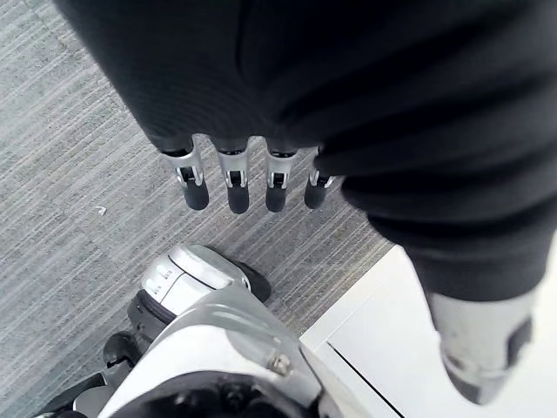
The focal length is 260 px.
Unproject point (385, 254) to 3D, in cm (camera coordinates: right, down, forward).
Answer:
(25.3, 9.7, 66.9)

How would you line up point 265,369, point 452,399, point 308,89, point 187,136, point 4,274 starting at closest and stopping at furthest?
point 308,89, point 187,136, point 265,369, point 452,399, point 4,274

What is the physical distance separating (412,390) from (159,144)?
0.394m

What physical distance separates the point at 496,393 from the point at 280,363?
9.8 cm

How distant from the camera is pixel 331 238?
2.134 feet

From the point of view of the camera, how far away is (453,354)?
10.8cm

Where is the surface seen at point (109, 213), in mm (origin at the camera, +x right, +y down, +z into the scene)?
(-367, -5, 549)

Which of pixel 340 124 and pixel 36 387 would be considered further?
pixel 36 387

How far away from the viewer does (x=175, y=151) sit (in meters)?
0.120

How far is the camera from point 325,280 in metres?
0.644

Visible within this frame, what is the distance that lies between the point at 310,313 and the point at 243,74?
2.071 feet

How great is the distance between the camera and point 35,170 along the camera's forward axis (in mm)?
523

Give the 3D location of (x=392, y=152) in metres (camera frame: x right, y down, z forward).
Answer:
(0.025, -0.015, 0.063)

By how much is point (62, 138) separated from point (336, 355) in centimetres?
68.5

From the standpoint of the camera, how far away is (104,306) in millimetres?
560

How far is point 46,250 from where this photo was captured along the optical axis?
1.742ft

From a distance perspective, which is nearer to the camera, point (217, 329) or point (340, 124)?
point (340, 124)

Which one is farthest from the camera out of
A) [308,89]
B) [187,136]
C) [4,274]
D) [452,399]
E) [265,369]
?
[4,274]

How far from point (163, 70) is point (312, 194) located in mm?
162

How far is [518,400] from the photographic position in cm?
25.0

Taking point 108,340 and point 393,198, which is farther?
point 108,340

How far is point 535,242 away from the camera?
0.064 meters

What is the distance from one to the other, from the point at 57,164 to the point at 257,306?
0.570m
